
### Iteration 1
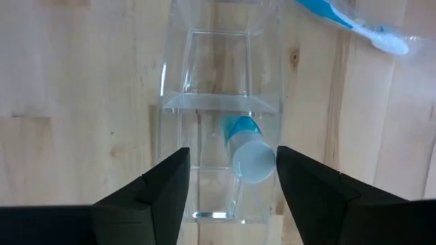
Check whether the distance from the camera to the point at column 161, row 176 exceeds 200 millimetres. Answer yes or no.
No.


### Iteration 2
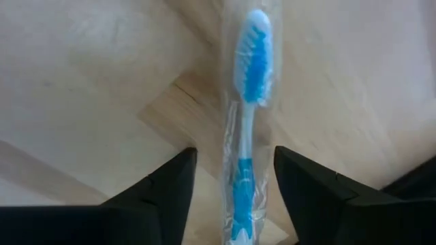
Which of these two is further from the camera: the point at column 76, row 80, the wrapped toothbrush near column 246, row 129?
The wrapped toothbrush near column 246, row 129.

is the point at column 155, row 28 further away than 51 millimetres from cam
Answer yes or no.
Yes.

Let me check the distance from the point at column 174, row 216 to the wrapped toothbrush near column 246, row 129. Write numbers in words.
Forty-four millimetres.

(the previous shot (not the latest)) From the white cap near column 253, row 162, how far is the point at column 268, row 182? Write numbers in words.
One hundred twenty-two millimetres.

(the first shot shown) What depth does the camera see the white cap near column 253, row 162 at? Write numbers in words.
One hundred eight millimetres.

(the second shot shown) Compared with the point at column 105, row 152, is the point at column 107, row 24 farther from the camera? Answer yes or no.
No.

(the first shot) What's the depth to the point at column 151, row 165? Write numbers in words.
Two hundred nine millimetres.

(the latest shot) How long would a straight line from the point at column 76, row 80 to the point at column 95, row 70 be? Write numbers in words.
Eight millimetres.

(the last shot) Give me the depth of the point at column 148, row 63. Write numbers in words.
Seventy-six millimetres.

